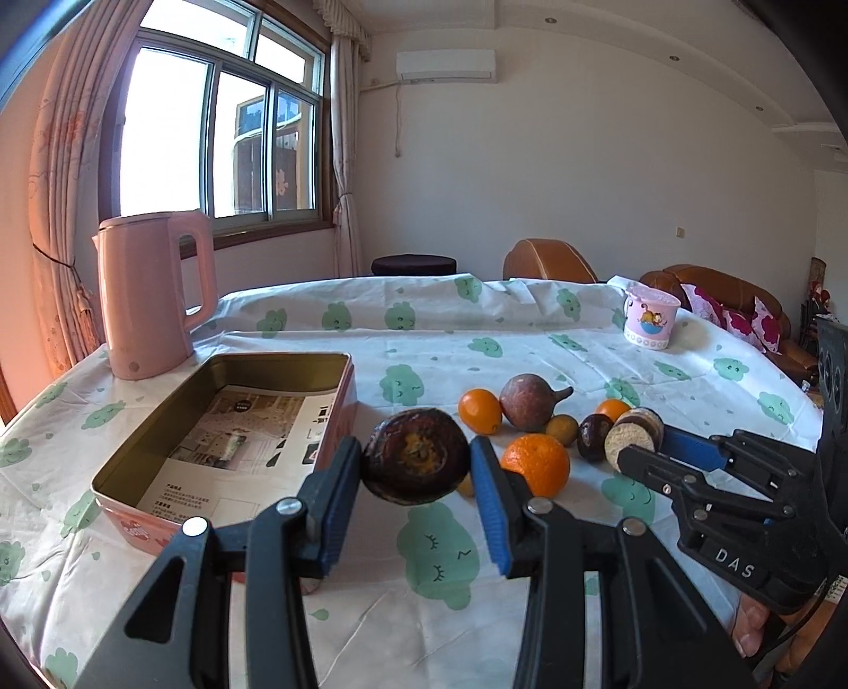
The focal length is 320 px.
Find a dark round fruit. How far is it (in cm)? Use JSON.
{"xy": [416, 461], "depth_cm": 11.1}
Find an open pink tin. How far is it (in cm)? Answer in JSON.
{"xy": [339, 403], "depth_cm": 21.9}
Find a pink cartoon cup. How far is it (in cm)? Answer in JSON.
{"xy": [650, 321], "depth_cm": 40.6}
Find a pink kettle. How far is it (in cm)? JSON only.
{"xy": [149, 302], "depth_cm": 30.6}
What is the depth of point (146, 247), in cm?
28.1
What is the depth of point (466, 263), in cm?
250.4
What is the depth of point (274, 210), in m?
1.642
